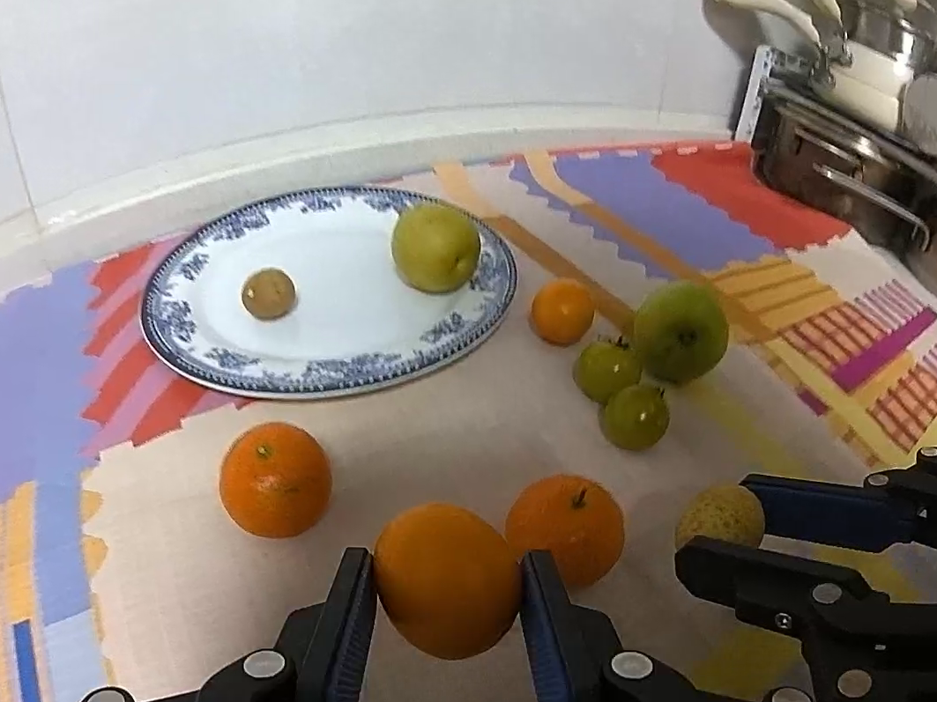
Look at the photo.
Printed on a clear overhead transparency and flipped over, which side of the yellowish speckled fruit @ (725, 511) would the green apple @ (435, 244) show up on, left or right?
right
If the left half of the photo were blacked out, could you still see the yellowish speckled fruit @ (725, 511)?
yes
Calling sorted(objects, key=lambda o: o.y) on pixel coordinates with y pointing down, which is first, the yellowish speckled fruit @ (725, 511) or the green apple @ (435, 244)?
the green apple
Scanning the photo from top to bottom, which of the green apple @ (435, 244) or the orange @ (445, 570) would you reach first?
the green apple
